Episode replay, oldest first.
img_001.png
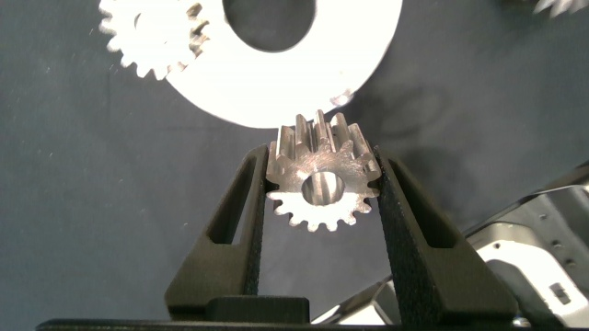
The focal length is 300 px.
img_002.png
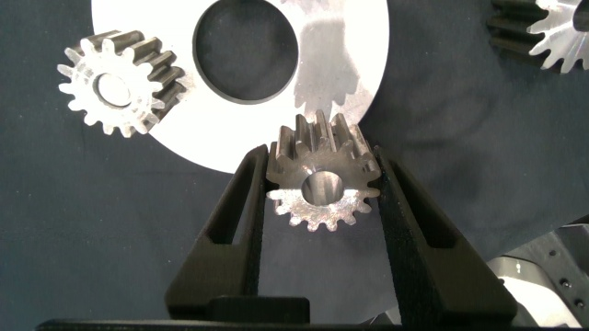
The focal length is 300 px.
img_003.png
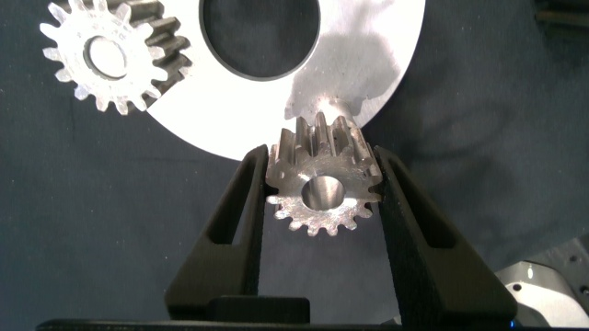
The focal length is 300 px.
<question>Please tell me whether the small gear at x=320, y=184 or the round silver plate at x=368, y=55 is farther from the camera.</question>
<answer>The round silver plate is more distant.</answer>
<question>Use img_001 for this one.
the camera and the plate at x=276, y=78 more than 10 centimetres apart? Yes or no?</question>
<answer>yes</answer>
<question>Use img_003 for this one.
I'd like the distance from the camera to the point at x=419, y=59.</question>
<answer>Estimated at 14.2 centimetres.</answer>
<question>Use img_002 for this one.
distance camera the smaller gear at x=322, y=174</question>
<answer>10.9 centimetres or so.</answer>
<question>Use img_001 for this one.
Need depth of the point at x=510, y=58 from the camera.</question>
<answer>Around 18.8 centimetres.</answer>
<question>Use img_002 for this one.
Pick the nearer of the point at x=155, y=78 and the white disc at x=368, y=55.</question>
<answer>That's the point at x=155, y=78.</answer>
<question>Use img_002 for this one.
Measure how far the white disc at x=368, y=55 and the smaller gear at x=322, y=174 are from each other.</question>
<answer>Estimated: 7.5 centimetres.</answer>
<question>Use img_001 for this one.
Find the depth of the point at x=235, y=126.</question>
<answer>Looks like 19.2 centimetres.</answer>
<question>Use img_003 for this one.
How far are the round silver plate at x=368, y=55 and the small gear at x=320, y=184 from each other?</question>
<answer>Roughly 6.7 centimetres in a straight line.</answer>
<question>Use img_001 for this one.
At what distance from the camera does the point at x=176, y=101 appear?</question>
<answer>Close to 18.1 centimetres.</answer>
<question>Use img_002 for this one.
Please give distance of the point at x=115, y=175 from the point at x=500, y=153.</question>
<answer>Roughly 24.1 centimetres.</answer>
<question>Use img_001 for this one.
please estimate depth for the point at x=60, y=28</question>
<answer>The camera is 15.7 centimetres from the point at x=60, y=28.</answer>
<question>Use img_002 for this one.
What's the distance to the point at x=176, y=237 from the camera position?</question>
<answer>Depth: 21.1 centimetres.</answer>
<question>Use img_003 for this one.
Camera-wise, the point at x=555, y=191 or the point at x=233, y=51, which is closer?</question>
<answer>That's the point at x=233, y=51.</answer>
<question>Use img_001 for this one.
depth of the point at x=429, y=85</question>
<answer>Around 19.1 centimetres.</answer>
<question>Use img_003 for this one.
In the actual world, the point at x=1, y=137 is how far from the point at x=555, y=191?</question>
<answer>32.4 centimetres or so.</answer>
